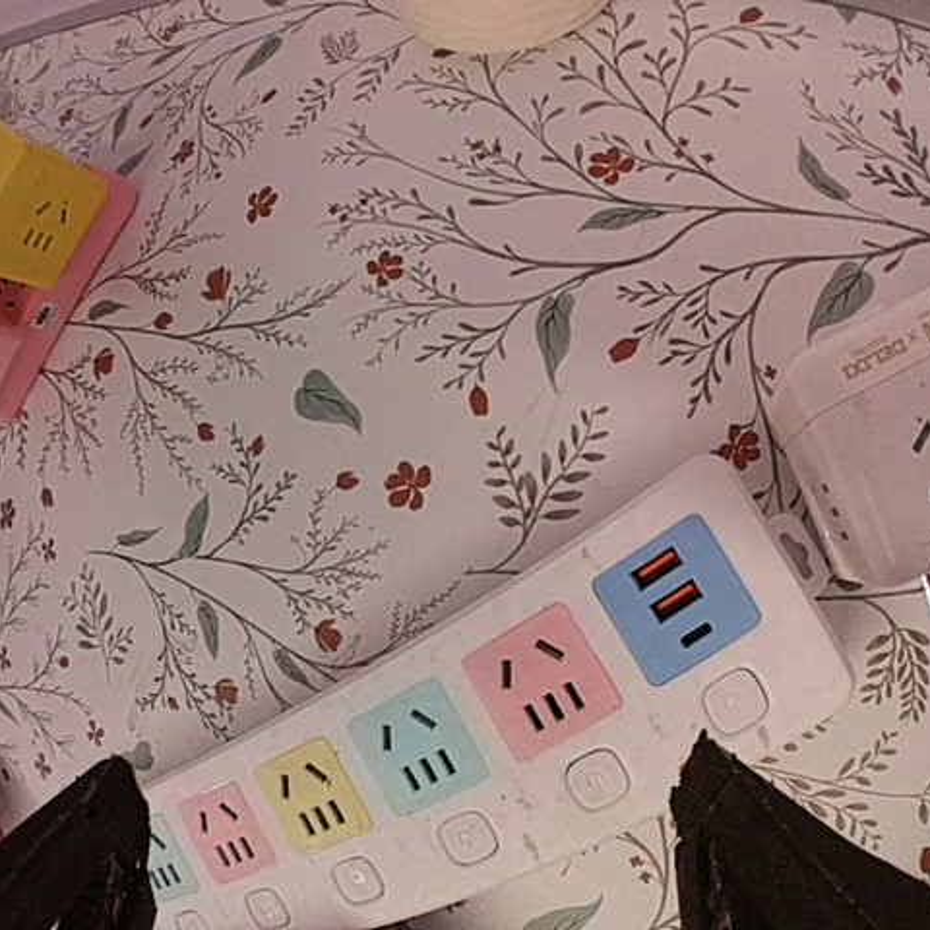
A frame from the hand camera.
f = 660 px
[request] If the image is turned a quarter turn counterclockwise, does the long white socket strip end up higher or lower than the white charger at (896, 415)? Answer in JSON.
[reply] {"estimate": "lower"}
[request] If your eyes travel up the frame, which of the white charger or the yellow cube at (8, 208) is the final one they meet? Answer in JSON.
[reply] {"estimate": "the yellow cube"}
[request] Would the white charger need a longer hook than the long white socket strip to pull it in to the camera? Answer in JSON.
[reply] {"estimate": "no"}
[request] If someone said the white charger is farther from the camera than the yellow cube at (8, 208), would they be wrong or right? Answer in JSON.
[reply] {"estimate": "wrong"}
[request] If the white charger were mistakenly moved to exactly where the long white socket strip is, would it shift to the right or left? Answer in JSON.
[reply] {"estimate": "left"}
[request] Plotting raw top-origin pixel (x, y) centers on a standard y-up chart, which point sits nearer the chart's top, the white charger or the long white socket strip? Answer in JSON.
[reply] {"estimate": "the long white socket strip"}
